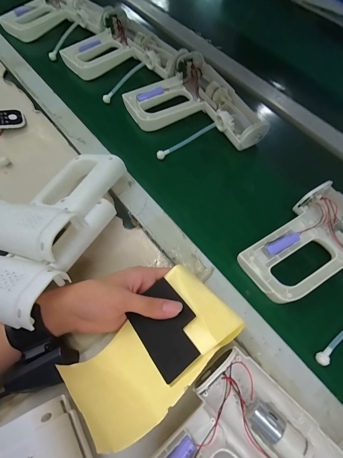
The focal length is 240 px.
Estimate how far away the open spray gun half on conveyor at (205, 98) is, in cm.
43.5
